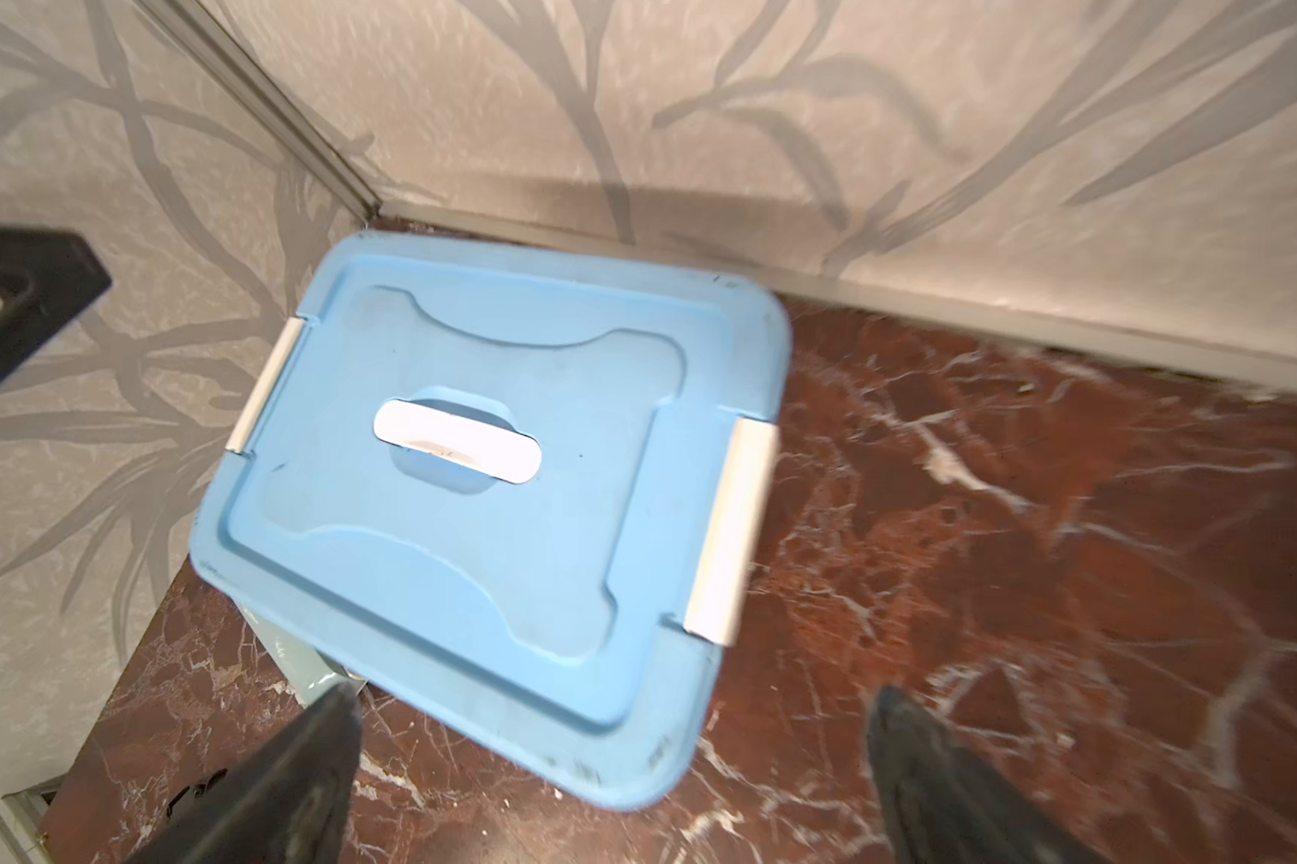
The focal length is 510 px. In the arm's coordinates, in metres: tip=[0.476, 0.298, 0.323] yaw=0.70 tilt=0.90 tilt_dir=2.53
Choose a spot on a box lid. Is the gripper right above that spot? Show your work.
Box lid: pixel (498, 465)
Spot straight below the gripper: (698, 671)
Gap right in the image ≈ -0.098 m
Gap up in the image ≈ 0.093 m
Image right, in the arm's axes = (cos(yaw), sin(yaw)) = (cos(0.70), sin(0.70)) = (0.765, 0.644)
Image up, in the arm's axes = (-sin(yaw), cos(yaw)) = (-0.644, 0.765)
Move = gap right × image right + gap up × image up = -0.098 × (0.765, 0.644) + 0.093 × (-0.644, 0.765) = (-0.135, 0.008) m
Goal = tip + move = (0.476, 0.298) + (-0.135, 0.008) = (0.341, 0.306) m
Length of the move = √((-0.135)² + 0.008²) = 0.135 m
Lined up (within 0.02 m)? 0.135 ≥ 0.02, so no
